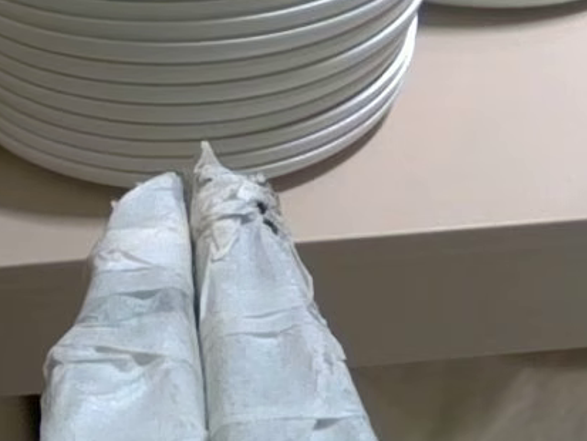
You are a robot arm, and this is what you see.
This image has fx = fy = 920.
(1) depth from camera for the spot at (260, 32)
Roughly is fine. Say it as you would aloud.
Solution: three hundred twenty-seven millimetres
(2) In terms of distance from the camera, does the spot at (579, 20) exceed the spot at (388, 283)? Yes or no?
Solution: yes
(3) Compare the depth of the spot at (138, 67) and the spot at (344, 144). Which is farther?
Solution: the spot at (344, 144)
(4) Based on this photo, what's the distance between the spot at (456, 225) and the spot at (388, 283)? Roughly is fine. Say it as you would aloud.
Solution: thirty-six millimetres
